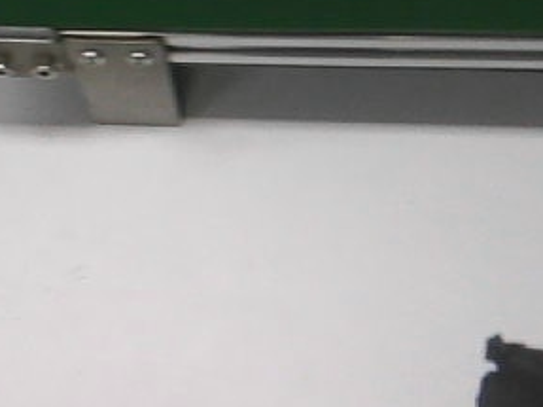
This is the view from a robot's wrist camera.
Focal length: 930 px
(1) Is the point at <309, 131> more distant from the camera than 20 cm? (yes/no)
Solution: yes
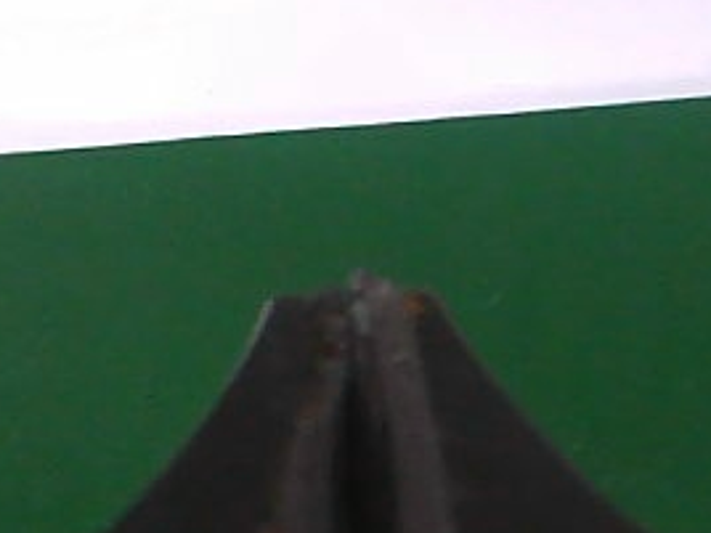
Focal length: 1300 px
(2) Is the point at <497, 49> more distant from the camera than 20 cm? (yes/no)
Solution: yes
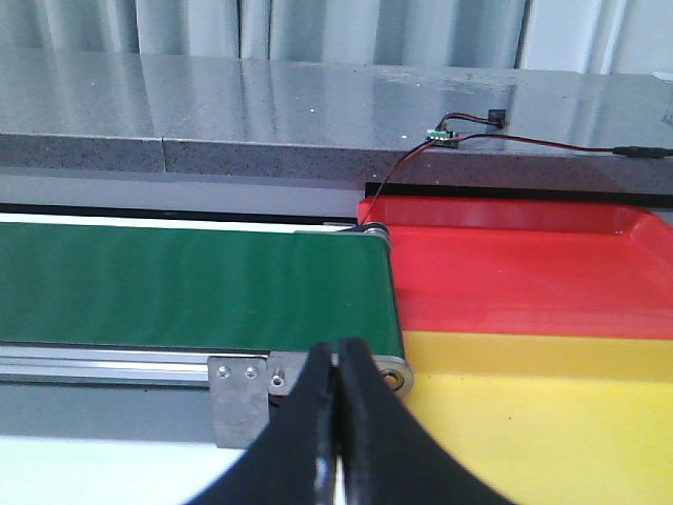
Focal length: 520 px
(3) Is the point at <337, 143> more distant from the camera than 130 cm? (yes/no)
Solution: no
